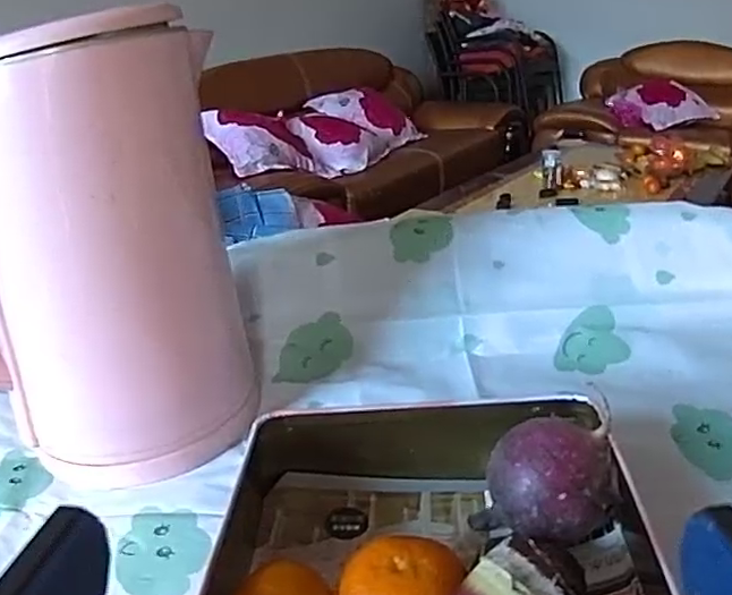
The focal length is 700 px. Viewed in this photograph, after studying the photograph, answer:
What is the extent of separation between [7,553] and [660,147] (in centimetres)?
231.8

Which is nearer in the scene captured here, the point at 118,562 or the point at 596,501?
the point at 596,501

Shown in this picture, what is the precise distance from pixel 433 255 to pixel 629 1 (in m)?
4.21

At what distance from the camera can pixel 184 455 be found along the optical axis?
34.0cm

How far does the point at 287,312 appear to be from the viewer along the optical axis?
458mm

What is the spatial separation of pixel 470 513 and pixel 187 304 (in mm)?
169

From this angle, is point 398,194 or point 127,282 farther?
point 398,194

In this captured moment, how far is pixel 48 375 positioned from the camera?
1.039 ft

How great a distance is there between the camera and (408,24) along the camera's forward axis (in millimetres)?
4381

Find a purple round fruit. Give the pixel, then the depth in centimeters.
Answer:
(546, 482), 24.3 centimeters

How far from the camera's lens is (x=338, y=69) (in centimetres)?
341.9

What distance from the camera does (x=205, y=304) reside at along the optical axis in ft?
1.14

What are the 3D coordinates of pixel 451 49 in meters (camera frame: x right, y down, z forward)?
(0.528, -1.562, 4.142)

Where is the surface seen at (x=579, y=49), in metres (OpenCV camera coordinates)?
(1.382, -1.630, 4.175)

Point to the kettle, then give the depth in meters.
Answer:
(94, 241), 0.300 meters

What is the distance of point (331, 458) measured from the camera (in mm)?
306

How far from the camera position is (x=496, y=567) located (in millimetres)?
188

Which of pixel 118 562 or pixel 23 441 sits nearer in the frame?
pixel 118 562

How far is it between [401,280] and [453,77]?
154.94 inches
